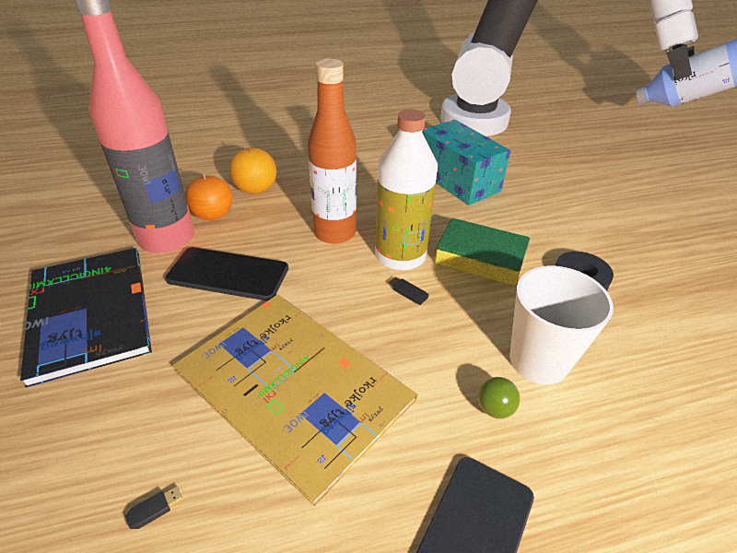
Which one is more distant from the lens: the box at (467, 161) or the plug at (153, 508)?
the box
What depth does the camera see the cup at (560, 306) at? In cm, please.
53.4 cm
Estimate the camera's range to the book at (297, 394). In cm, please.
49.9 cm
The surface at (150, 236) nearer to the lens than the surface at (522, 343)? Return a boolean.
false
